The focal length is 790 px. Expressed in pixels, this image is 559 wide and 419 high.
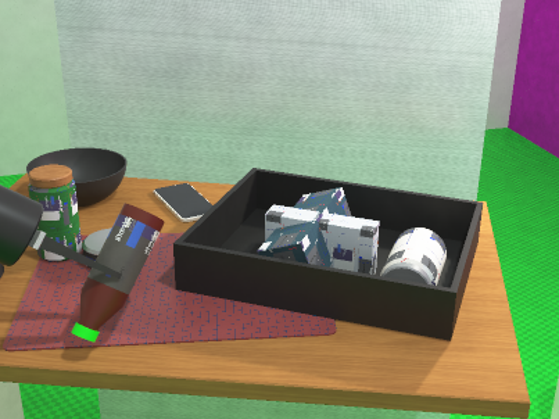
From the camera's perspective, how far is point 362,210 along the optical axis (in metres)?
1.332

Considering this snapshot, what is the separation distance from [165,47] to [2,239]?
2.686ft

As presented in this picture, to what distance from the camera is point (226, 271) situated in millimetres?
1116

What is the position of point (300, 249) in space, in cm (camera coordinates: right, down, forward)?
(2.9, 5.5, 109.6)

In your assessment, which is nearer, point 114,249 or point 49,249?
point 49,249

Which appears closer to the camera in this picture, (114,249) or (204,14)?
(114,249)

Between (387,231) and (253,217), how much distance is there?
233 mm

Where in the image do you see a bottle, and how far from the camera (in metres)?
(118, 258), 0.989 metres

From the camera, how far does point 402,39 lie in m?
1.567

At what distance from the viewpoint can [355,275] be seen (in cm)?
104.7

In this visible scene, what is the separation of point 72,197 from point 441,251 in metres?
0.548

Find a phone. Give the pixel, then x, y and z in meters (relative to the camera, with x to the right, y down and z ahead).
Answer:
[183, 201], at (-0.167, -0.013, 1.418)

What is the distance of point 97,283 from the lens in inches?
38.76

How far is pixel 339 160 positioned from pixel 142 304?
2.284ft

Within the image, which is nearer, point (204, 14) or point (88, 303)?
point (88, 303)

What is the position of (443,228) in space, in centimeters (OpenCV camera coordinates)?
(27.1, 3.1, 129.4)

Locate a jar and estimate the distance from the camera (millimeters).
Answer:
(56, 207), 1192 millimeters

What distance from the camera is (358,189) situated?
1319 millimetres

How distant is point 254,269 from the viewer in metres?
1.099

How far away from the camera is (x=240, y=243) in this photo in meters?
1.283
